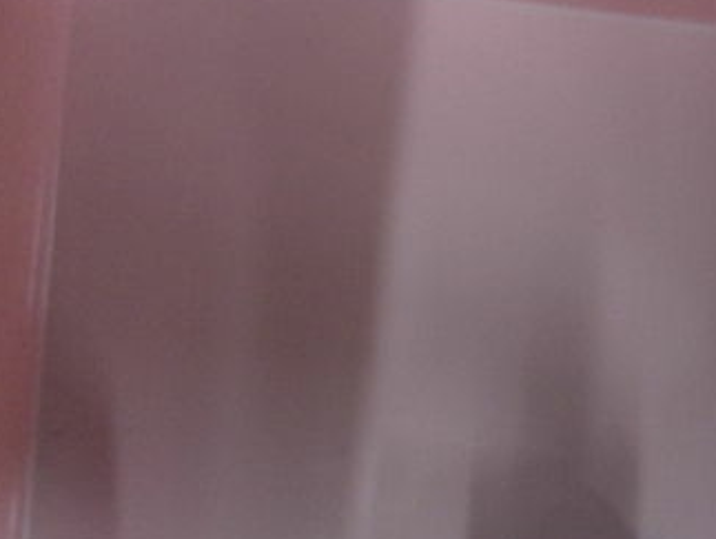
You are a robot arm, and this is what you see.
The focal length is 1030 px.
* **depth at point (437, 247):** 7 in
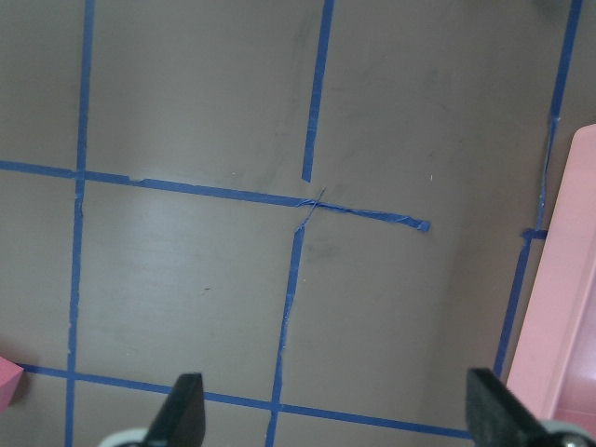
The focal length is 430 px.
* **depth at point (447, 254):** 18 in
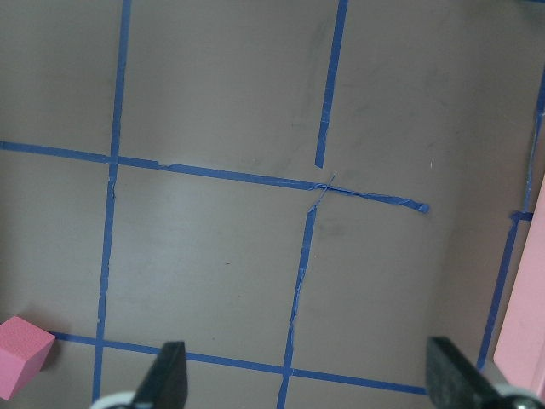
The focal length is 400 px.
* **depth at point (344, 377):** 20 in
